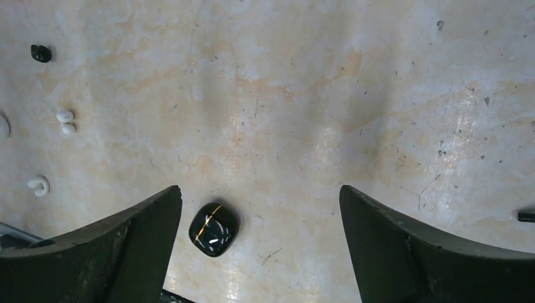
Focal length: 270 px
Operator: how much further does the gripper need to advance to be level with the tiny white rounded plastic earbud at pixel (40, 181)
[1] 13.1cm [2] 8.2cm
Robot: 1
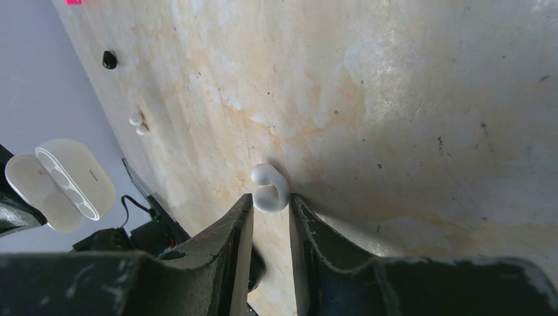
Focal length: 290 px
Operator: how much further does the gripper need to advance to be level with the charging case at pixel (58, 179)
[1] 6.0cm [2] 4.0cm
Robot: 2
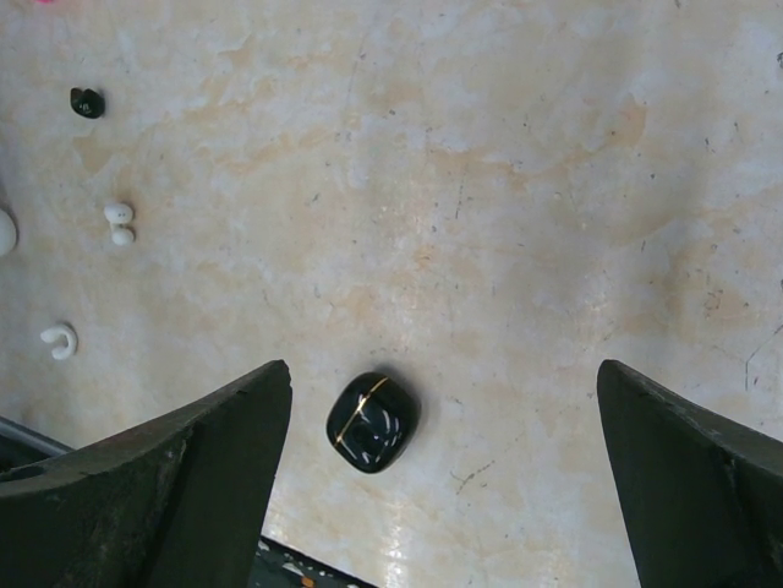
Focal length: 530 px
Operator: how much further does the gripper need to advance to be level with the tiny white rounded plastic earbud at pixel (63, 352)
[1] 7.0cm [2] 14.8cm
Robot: 2
